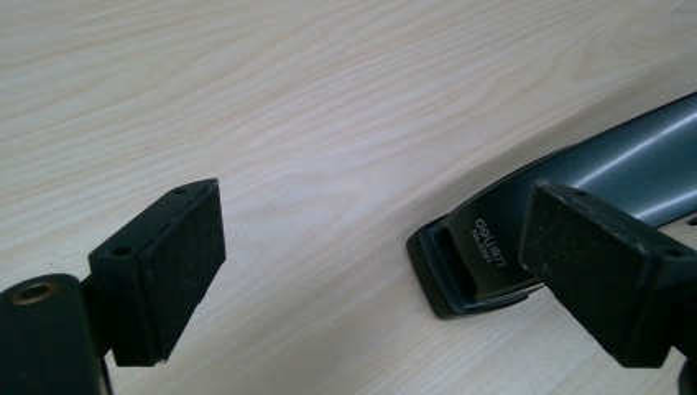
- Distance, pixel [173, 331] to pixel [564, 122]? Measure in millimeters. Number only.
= 265
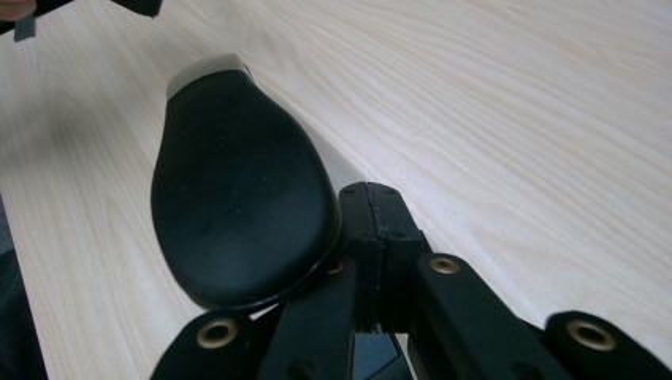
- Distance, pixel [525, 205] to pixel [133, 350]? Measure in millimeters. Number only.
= 246
